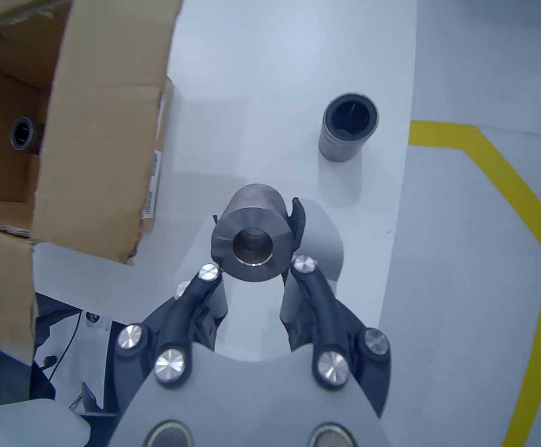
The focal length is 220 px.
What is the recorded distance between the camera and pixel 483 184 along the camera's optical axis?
762 millimetres

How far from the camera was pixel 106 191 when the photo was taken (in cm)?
14.4

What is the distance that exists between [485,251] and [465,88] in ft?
2.03

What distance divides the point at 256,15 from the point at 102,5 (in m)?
0.22

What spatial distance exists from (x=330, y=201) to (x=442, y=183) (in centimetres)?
77.0

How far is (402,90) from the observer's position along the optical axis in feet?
0.83

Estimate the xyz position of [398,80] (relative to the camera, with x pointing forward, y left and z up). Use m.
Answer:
(0.255, -0.157, 0.175)

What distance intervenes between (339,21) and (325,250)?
334 mm

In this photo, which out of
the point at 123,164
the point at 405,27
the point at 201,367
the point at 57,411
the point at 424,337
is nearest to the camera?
the point at 201,367

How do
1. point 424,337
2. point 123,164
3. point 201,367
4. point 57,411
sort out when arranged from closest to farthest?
point 201,367
point 123,164
point 57,411
point 424,337

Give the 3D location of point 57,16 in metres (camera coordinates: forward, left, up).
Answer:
(0.173, 0.215, 0.210)

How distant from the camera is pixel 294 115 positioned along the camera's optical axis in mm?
280

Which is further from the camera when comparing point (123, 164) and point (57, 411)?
point (57, 411)

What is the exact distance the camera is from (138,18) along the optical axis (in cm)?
13.6

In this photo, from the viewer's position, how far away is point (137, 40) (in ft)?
0.44

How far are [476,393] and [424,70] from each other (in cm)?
125.8

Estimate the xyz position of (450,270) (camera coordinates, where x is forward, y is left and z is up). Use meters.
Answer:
(0.783, -0.658, -0.174)

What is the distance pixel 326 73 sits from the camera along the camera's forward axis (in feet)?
0.89

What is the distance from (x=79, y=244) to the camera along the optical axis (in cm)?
15.1

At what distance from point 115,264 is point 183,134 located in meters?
0.23

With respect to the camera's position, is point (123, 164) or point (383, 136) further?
point (383, 136)

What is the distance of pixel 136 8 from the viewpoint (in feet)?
0.45

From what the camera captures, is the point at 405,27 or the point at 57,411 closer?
the point at 405,27
